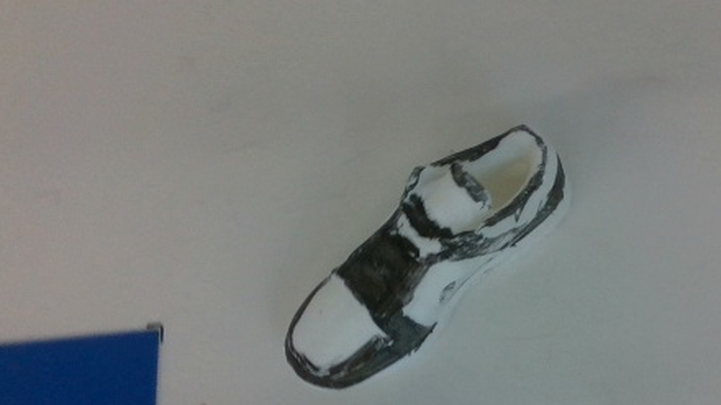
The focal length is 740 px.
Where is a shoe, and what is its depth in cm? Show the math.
Location: (428, 254)
Edge pixels: (296, 374), (541, 138)
Apparent size = √((541 - 296)² + (374 - 138)²) = 340 px
Actual size ≈ 15.6 cm
Depth = focal length · actual size / apparent size = 740 · 15.6 / 340 = 34.0 cm
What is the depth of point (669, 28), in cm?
41.4
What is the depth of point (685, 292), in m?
0.364
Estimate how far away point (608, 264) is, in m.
0.374
